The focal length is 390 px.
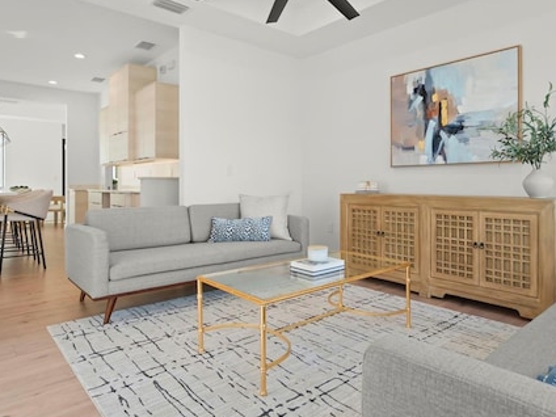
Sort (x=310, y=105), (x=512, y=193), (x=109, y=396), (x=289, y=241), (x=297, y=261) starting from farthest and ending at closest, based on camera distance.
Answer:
1. (x=310, y=105)
2. (x=289, y=241)
3. (x=512, y=193)
4. (x=297, y=261)
5. (x=109, y=396)

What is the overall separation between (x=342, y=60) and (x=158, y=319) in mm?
3538

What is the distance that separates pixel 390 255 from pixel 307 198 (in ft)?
6.13

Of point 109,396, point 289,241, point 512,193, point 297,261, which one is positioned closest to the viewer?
point 109,396

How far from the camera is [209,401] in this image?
1.92 metres

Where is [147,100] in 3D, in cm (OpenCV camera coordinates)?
(-180, -152, 551)

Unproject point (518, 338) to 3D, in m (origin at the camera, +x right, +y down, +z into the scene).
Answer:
(0.91, 0.49, 1.43)

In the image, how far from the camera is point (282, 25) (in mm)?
4305

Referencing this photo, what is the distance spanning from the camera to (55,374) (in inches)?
89.0

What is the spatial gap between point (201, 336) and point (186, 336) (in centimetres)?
30

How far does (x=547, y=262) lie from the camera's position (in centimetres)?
262

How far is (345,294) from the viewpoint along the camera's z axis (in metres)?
3.51

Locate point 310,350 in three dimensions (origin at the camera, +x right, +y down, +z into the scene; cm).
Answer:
(20, 85, 240)

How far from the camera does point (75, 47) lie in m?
5.87

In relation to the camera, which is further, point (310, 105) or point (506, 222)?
point (310, 105)

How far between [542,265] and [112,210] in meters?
3.44

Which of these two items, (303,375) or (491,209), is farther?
(491,209)

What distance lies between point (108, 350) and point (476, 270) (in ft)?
8.78

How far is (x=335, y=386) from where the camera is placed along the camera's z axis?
6.54 ft

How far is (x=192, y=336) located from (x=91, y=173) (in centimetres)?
707

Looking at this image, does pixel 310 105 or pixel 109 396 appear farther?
pixel 310 105

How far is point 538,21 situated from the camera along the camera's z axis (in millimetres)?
2910

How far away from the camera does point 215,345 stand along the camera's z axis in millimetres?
2518
